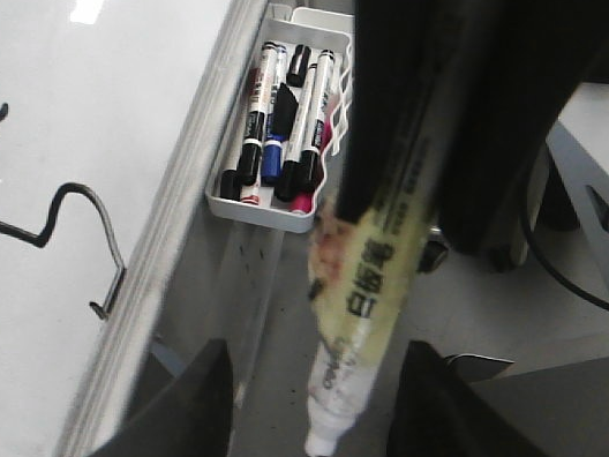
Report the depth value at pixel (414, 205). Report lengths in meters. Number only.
0.115

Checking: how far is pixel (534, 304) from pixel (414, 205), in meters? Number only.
1.120

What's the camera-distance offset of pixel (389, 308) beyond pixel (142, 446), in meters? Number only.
0.055

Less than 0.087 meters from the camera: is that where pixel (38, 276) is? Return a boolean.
false

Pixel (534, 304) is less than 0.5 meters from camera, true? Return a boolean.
false

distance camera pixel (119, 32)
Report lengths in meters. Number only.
0.257

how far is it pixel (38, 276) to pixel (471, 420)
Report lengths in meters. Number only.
0.170

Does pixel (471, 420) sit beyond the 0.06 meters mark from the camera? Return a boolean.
true

